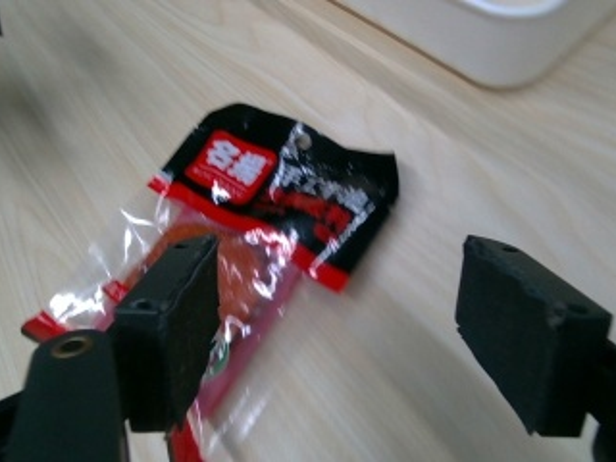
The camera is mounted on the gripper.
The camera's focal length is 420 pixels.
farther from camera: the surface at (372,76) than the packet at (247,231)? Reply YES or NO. YES.
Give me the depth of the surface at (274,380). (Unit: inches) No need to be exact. 7
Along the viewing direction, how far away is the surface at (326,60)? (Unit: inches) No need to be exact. 9
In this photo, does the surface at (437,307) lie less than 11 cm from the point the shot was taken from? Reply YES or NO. NO.
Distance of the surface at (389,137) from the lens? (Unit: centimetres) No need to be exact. 20
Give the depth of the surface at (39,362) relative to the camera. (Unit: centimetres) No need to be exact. 6
